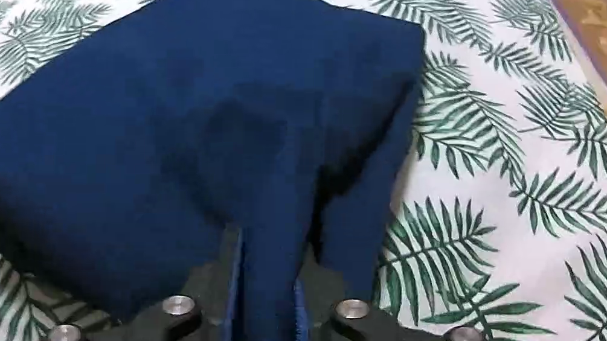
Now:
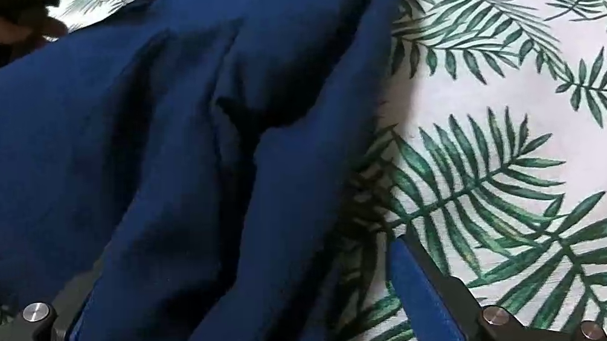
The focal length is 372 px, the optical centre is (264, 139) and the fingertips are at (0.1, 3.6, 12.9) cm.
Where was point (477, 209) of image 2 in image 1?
[432, 267]
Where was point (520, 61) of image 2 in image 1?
[489, 165]
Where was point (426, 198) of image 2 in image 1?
[402, 251]
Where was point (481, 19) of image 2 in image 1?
[468, 120]
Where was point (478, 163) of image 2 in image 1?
[442, 232]
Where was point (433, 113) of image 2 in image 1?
[414, 192]
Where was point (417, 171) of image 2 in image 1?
[397, 234]
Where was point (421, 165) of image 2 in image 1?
[400, 230]
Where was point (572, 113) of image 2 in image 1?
[516, 216]
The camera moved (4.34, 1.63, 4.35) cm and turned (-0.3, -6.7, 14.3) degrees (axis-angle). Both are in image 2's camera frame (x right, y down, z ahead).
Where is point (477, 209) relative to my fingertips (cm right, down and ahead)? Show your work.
Match in image 1: (432, 267)
Lens distortion: too large to triangulate
Estimated depth ≈ 11.1 cm
Right of the camera ≈ 7.3 cm
Down from the camera ≈ 2.4 cm
Offset = (right, down, depth) - fingertips = (7.3, 2.4, 11.1) - (0.1, 3.6, 12.9) = (7.2, -1.2, -1.8) cm
Would the fingertips close on that exact spot? no
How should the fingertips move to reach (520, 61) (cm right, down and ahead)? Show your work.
Match in image 1: (489, 165)
Lens distortion: too large to triangulate
Estimated depth ≈ 16.4 cm
Right of the camera ≈ 13.9 cm
Down from the camera ≈ -4.3 cm
Offset = (right, down, depth) - fingertips = (13.9, -4.3, 16.4) - (0.1, 3.6, 12.9) = (13.8, -7.9, 3.5) cm
Would the fingertips close on that exact spot? no
